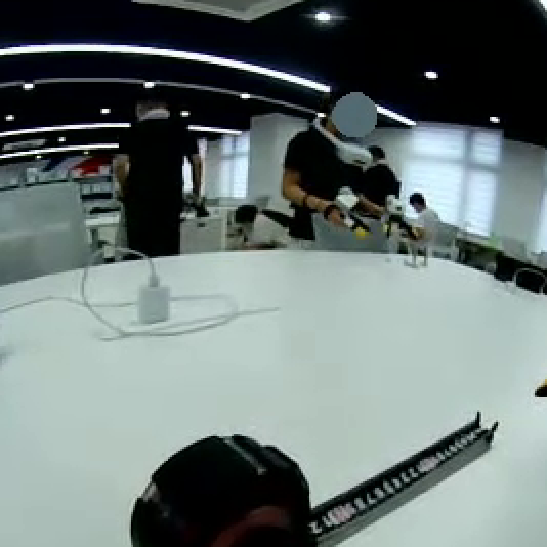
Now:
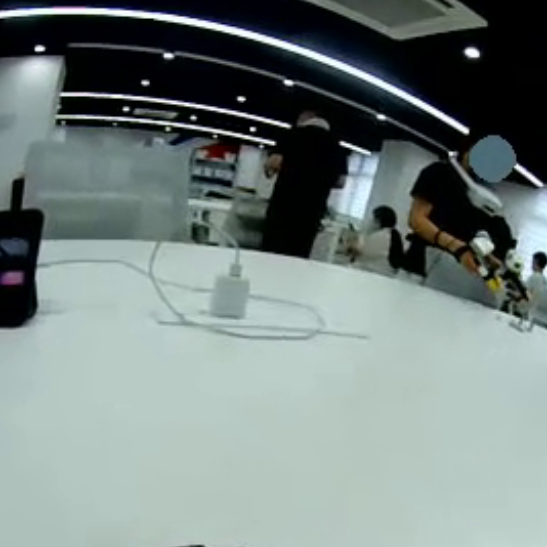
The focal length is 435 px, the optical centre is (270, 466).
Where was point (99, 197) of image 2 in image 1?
[4, 243]
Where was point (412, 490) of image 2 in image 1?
[338, 411]
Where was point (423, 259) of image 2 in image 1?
[310, 224]
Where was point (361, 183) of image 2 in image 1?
[238, 163]
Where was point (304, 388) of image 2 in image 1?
[235, 360]
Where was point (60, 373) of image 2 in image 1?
[41, 397]
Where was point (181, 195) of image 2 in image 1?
[78, 219]
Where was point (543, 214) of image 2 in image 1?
[422, 151]
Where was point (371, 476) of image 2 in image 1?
[304, 409]
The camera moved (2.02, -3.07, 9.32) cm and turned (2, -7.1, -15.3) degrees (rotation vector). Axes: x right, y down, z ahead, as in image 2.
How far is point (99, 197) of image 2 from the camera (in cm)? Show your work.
Same point in image 1: (4, 243)
Lens distortion: too large to triangulate
Depth by eye ≈ 90.2 cm
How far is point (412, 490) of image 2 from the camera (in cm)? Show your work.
Same point in image 1: (338, 411)
Lens distortion: too large to triangulate
Depth by eye ≈ 30.7 cm
